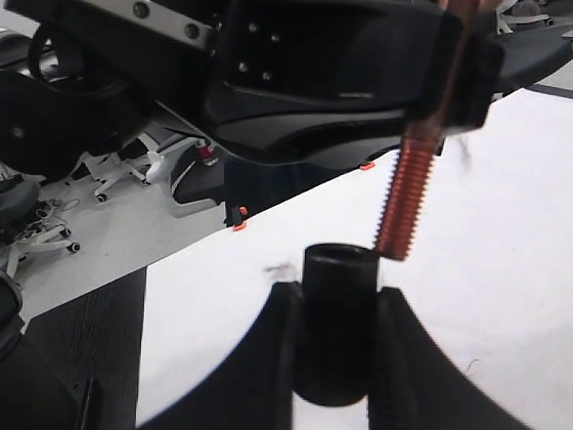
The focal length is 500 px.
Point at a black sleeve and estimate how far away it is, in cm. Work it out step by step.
Position in the image: (337, 278)
Endpoints: (330, 407), (341, 244)
Size in the image = sqrt((341 - 330)**2 + (407 - 244)**2) = 163 px
Real size ~ 3.4 cm
Depth = focal length * real size / size in the image = 500 * 3.4 / 163 = 10.4 cm
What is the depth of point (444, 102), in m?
0.119
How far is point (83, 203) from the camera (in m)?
3.564
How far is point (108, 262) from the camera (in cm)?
245.6
